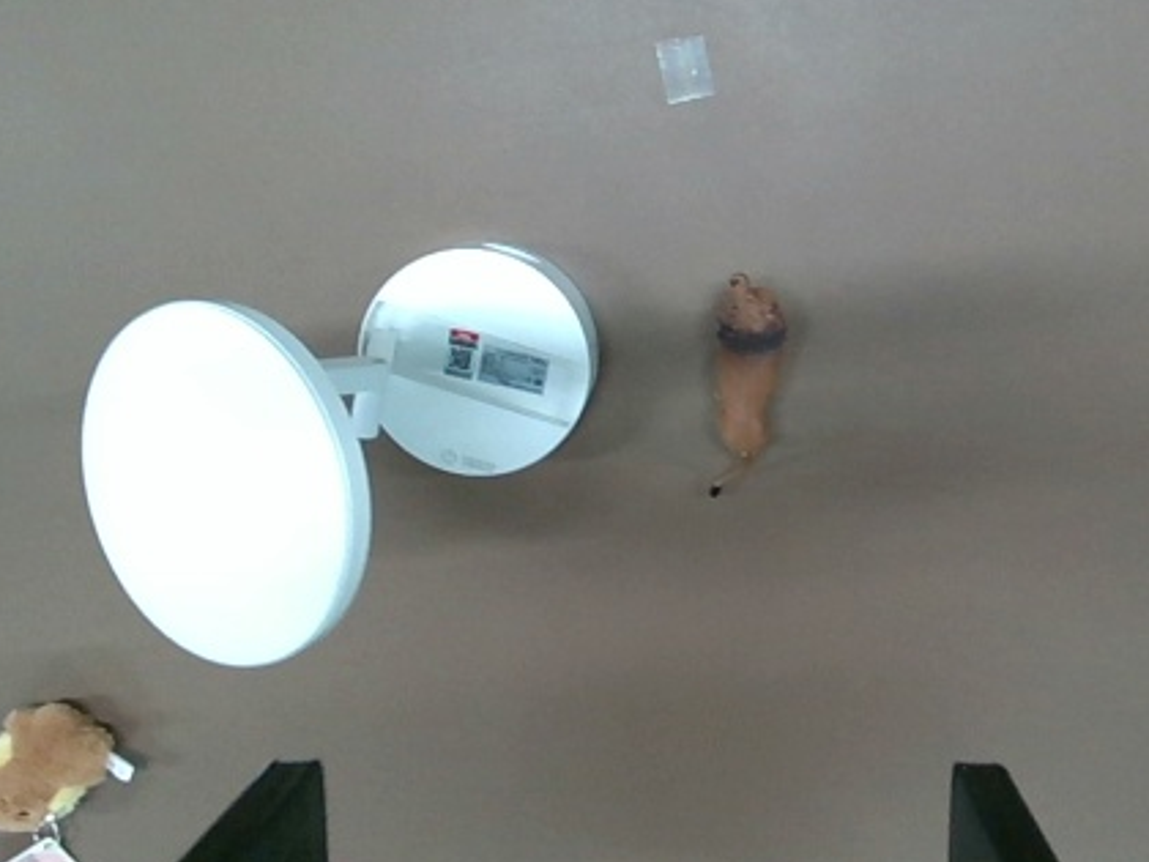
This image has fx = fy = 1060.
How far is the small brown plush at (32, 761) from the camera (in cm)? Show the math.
Actual size ≈ 5.7 cm
Opposite edges: (3, 733), (75, 804)
Apparent size = √((75 - 3)² + (804 - 733)²) = 101 px
Distance from the camera = focal length · actual size / apparent size = 1060 · 5.7 / 101 = 59.8 cm
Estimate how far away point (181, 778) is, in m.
0.631
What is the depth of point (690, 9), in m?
0.523
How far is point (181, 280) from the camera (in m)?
0.559
